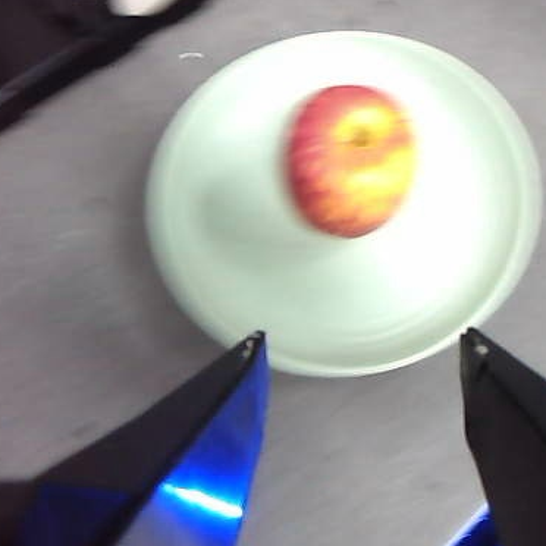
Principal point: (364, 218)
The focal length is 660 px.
If the gripper had to move its fingertip point to the apple, what x, y, z displacement in inches along the camera axes (x right, y down, z forward) would that be?
(-0.2, -2.5, 7.5)

